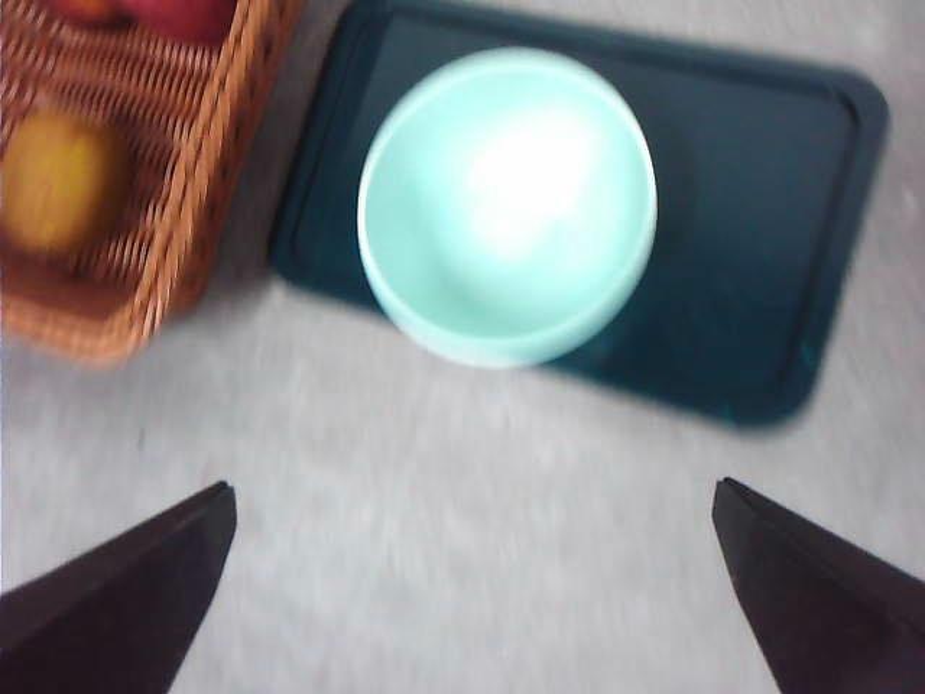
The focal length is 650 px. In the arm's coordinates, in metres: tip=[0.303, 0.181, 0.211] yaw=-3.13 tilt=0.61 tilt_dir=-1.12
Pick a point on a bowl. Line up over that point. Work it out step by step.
Bowl: pixel (506, 203)
Where the gripper would land: (587, 477)
Gap right in the picture ≈ -0.036 m
Gap up in the picture ≈ 0.129 m
Picture right, in the arm's axes = (cos(yaw), sin(yaw)) = (cos(-3.13), sin(-3.13)) = (-1.000, -0.012)
Picture up, in the arm's axes = (-sin(yaw), cos(yaw)) = (0.012, -1.000)
Move = gap right * picture right + gap up * picture up = -0.036 * (-1.000, -0.012) + 0.129 * (0.012, -1.000) = (0.038, -0.129) m
New position = tip + move = (0.303, 0.181) + (0.038, -0.129) = (0.341, 0.052) m
Distance to move = sqrt(0.038^2 + (-0.129)^2) = 0.134 m
Already lined up (within 0.02 m)? 0.134 >= 0.02, so no
